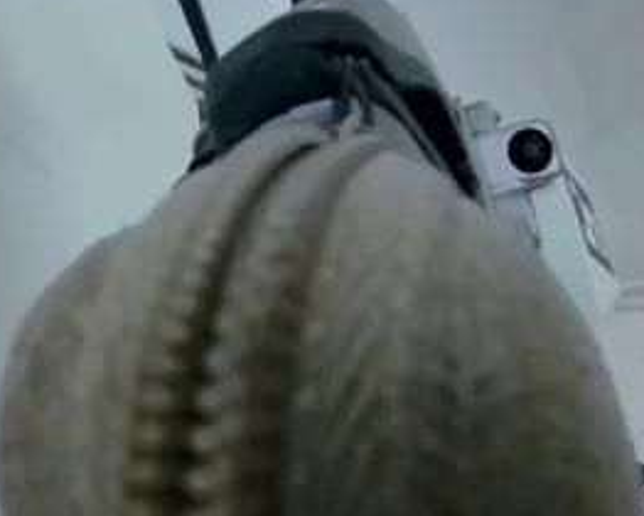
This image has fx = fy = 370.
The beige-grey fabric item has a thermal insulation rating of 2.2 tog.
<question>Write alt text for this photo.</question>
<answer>A blurry close-up of a beige-grey fabric item with an open zipper, with a white device that has a round black part behind it.</answer>
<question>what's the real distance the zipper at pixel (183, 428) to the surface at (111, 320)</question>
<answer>0.021 m.</answer>
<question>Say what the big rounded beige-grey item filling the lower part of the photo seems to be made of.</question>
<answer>It seems to be made of soft, textured fabric.</answer>
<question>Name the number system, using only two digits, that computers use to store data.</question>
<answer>Binary</answer>
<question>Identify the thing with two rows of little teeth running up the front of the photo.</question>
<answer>It is a zipper.</answer>
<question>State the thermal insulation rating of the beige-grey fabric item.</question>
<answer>The beige-grey fabric item is rated at 2.2 tog.</answer>
